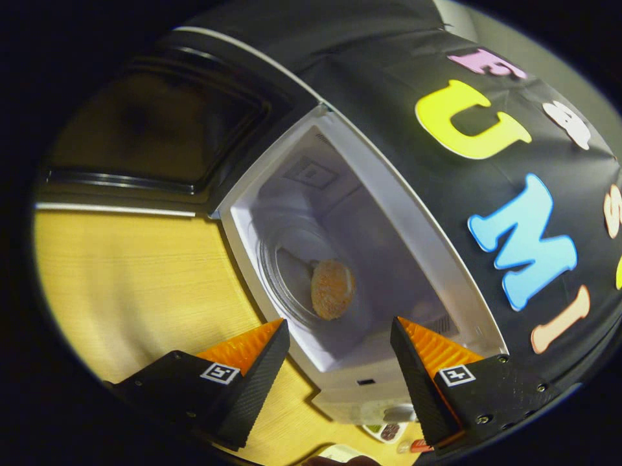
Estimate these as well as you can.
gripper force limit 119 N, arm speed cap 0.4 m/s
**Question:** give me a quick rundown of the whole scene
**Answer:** A wrist or gripper view looks into an open microwave with a round brown item on the plate inside. Two black and orange gripper fingers with square markers reach in from the bottom. The microwave sits on a light wood surface, next to a black surface with colorful letters on it.

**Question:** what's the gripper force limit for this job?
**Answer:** The gripper force limit is 119 N.

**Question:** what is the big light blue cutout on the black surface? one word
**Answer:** Letter

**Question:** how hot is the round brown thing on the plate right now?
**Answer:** Can't tell its temperature from a photo.

**Question:** what's the real distance the surface at x=214, y=186 to the microwave seen at x=341, y=272
**Answer:** 9.1 inches

**Question:** From where the camera stands, is the surface at x=262, y=301 or the surface at x=260, y=235 closer?
**Answer:** The surface at x=262, y=301

